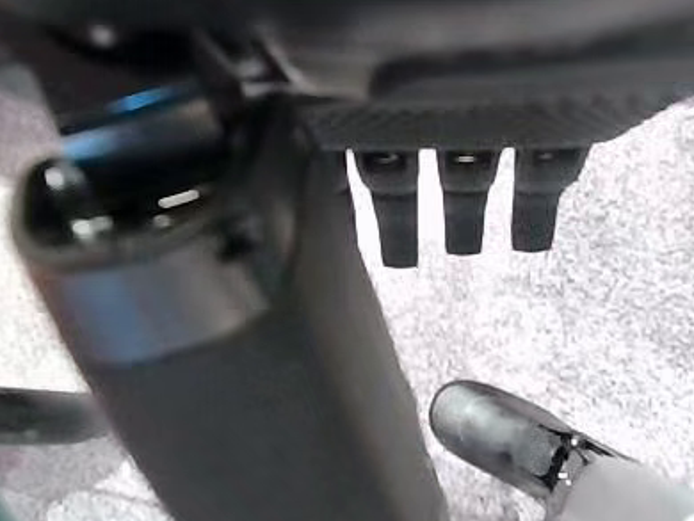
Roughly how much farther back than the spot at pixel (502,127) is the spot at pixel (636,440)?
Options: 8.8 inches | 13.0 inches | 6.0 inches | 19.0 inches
13.0 inches
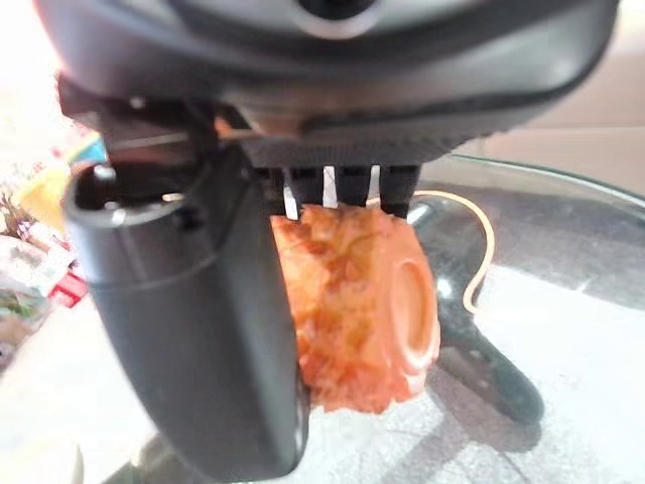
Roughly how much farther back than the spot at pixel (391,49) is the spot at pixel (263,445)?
1.0 inches
